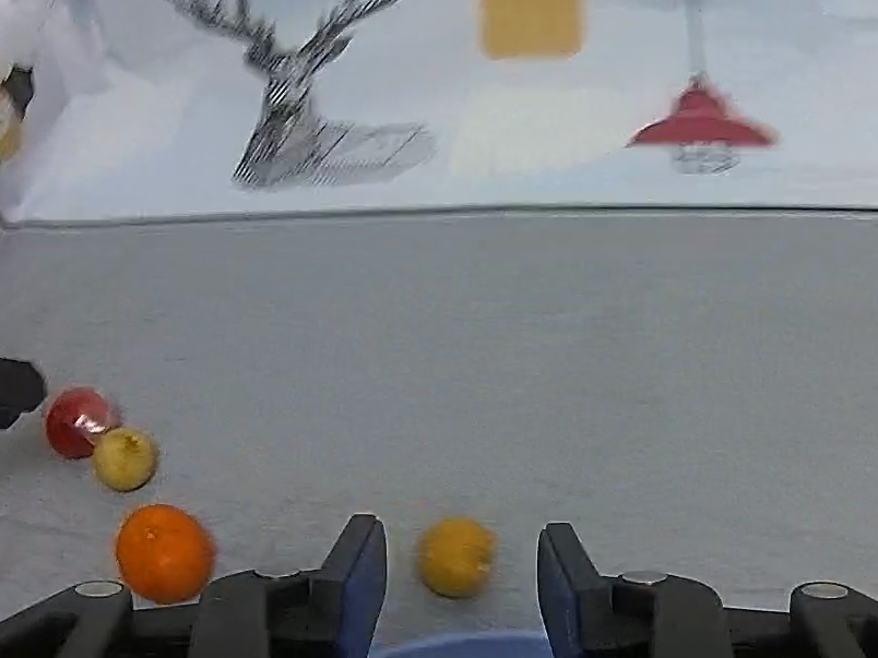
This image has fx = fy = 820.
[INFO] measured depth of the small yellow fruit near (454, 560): 10.6 inches
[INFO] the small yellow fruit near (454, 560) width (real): 1.0 inches
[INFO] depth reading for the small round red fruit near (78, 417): 12.9 inches
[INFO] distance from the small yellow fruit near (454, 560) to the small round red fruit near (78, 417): 7.1 inches
